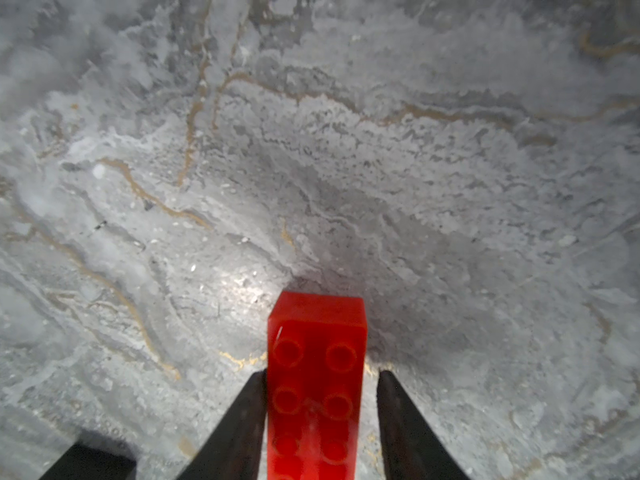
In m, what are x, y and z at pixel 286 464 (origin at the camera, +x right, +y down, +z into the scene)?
(-0.011, 0.070, 0.091)

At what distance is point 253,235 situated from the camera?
0.327 feet

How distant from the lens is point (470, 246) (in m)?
0.096

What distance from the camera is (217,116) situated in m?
0.092

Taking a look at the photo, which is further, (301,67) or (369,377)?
(369,377)

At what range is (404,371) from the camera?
107 mm

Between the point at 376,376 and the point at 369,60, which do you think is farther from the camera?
the point at 376,376

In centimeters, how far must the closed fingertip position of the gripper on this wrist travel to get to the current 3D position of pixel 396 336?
3.2

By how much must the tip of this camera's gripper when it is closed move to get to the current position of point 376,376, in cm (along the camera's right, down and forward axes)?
(2.0, 0.2, 1.2)

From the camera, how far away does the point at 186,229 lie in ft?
0.330

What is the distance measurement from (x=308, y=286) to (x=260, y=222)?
29mm

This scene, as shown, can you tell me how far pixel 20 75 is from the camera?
0.093 m

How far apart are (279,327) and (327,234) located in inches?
1.34

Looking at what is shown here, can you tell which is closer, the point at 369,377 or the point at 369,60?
the point at 369,60

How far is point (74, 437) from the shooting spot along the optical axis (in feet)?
0.402

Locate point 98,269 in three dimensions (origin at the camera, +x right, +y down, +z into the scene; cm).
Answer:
(-8.6, 1.1, 10.6)

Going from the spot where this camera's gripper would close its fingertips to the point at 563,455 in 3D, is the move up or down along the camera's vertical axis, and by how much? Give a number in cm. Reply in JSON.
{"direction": "down", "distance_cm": 3.4}

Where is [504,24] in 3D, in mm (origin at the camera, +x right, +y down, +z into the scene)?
(58, -63, 82)

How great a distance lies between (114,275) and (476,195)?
0.138 m

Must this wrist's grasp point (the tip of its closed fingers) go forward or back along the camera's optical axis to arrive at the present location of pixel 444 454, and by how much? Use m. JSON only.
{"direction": "back", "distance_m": 0.036}

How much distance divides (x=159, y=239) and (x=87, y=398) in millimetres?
76

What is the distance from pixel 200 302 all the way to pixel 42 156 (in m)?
0.075

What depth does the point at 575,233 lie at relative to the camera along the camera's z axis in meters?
0.093

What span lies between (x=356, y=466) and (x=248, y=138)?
0.132 metres

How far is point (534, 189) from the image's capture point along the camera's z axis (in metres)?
0.091
